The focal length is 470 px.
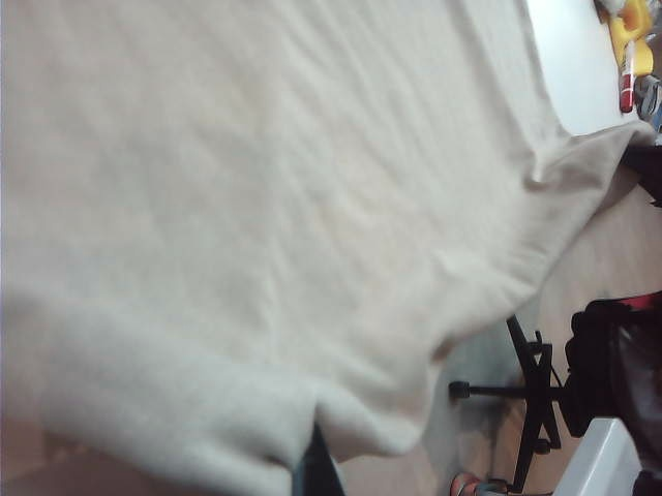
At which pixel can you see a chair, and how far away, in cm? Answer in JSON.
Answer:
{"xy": [533, 397], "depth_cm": 155.1}

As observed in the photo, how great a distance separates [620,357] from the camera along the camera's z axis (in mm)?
1362

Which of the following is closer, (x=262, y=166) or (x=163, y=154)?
(x=163, y=154)

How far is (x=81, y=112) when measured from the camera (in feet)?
0.486

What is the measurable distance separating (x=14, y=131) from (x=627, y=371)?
155.6 cm

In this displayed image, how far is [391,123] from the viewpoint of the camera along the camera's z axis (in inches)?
10.50

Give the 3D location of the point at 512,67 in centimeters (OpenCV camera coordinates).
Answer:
(15.0, -15.8, 40.9)

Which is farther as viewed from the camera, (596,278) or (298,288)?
(596,278)

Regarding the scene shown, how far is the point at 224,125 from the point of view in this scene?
186 millimetres

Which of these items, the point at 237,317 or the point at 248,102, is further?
the point at 248,102

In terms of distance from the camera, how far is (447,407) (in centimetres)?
142.3

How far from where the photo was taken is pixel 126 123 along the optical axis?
6.21 inches

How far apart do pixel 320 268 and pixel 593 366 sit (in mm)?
1498

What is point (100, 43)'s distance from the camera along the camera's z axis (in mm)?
156

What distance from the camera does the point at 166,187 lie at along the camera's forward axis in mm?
162

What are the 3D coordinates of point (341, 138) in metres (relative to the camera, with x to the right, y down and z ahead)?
(0.001, -0.055, 0.234)

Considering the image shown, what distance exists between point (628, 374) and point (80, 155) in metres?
1.537
